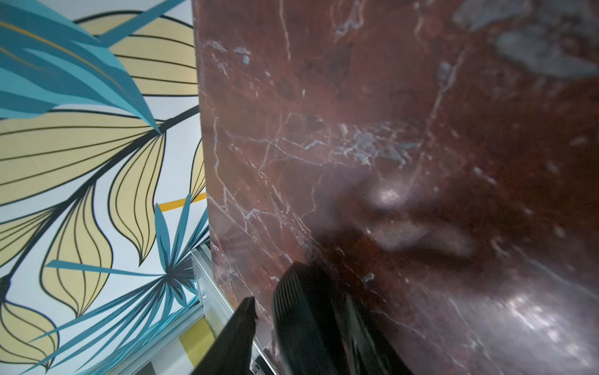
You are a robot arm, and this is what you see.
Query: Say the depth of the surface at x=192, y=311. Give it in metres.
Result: Close to 0.584 m.
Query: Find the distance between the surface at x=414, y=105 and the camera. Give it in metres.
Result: The depth is 0.063 m.
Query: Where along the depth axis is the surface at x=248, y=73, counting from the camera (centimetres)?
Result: 10.8 cm, roughly.
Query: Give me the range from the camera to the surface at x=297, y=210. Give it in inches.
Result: I'd say 4.9 in.
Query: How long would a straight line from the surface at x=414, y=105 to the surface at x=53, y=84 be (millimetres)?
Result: That's roughly 233 mm.
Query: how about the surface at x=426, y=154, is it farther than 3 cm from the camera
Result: Yes
